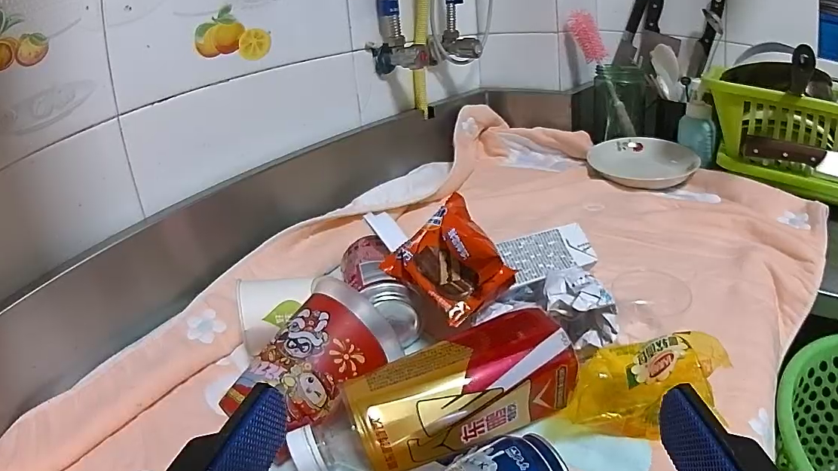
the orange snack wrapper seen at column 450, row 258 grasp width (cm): 7.4
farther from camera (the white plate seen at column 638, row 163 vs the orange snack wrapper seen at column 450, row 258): white plate
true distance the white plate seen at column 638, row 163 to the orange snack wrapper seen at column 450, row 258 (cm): 50.9
